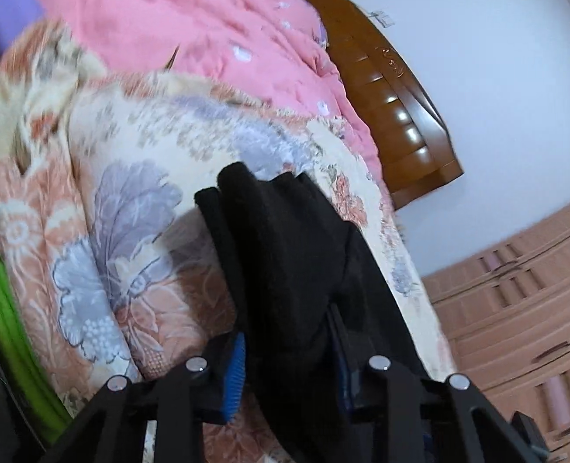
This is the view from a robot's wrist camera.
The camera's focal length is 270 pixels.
(1) Compute the depth of the point at (195, 157) in camera coordinates. Tell me briefly.
Solution: Around 14.9 cm.
(2) Checking: how far is the point at (158, 157) from my camera right now? Answer in a sentence.
Solution: That's 12.9 cm.
(3) Relative to the camera, is the point at (330, 38) nearer than the point at (360, 181)?
Solution: no
(4) I want to know how far the point at (449, 81) is from the camera. Answer in a sentence.
Solution: I'd estimate 142.1 cm.
(5) Let me know the depth of the point at (227, 348). Tell me briefly.
Solution: 8.7 cm.
(6) If I'm looking through this camera, how far away is the point at (425, 155)? Tell me briefly.
Solution: Around 156.3 cm.
(7) What's the straight distance from the point at (158, 157) over to the point at (330, 38)? Tell me briefly.
Solution: About 193.6 cm.
